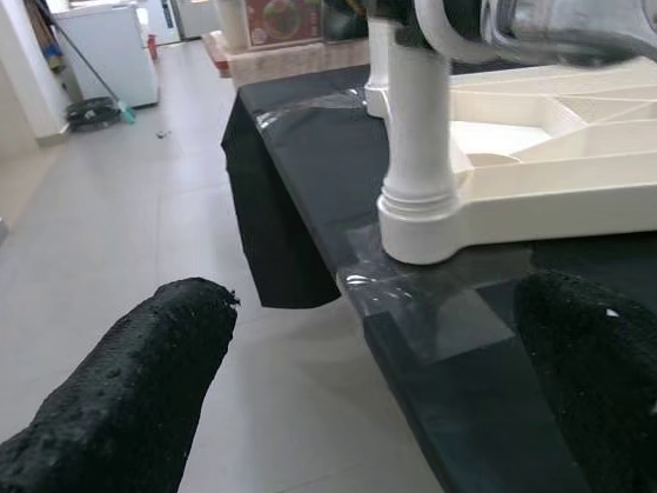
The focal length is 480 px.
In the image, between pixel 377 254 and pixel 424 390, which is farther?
pixel 377 254

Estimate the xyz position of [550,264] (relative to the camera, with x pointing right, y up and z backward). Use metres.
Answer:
(0.133, -0.011, -0.287)

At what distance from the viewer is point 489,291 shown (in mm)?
274

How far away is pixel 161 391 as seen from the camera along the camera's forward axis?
7.1cm

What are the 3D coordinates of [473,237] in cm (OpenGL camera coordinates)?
(9.1, 0.6, -30.3)

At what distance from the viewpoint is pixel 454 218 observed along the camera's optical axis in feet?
0.937

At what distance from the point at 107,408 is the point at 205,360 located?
0.092 ft

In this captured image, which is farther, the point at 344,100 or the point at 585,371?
the point at 344,100

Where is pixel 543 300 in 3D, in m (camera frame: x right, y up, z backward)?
(0.040, -0.010, -0.090)

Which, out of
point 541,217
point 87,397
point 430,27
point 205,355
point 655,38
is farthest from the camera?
point 541,217

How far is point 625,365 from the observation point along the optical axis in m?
0.067

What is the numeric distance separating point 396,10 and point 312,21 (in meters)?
0.958

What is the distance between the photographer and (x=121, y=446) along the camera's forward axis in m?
0.062

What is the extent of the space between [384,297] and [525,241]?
10.5 cm

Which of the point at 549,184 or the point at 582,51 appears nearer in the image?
the point at 582,51

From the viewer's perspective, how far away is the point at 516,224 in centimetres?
29.7

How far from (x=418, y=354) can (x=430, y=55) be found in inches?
5.82

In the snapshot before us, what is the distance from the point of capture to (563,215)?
29.2cm

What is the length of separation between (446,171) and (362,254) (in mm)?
79

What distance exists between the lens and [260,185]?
835mm

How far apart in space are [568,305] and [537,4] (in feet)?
0.393

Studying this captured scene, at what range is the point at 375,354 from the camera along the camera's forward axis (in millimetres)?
247

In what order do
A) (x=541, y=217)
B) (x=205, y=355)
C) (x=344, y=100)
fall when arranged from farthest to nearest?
(x=344, y=100), (x=541, y=217), (x=205, y=355)
